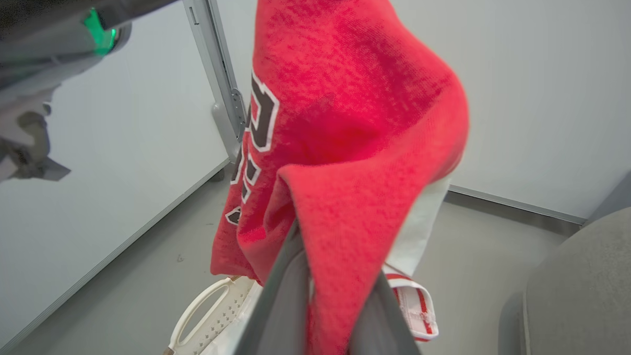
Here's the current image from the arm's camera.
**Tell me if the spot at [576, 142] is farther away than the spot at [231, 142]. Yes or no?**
no

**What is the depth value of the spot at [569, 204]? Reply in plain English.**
52.4 centimetres or so.

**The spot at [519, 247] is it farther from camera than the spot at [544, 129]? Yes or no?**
yes

